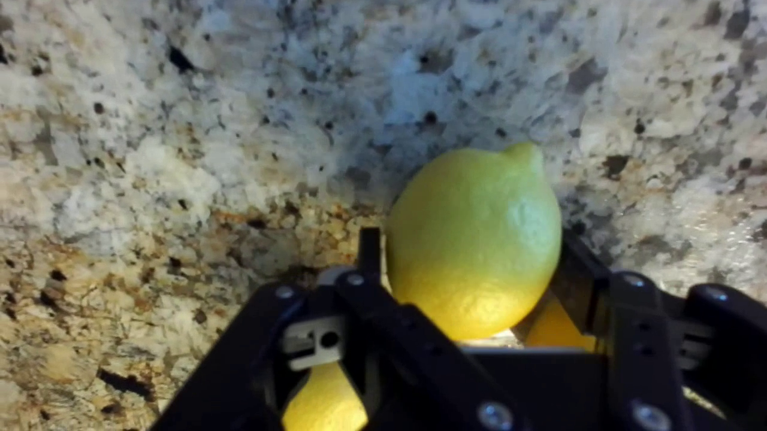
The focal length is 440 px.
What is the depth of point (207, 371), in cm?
8.7
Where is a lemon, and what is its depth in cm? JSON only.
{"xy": [475, 217], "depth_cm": 13.3}
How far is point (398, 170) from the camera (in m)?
0.175
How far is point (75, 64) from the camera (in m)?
0.168
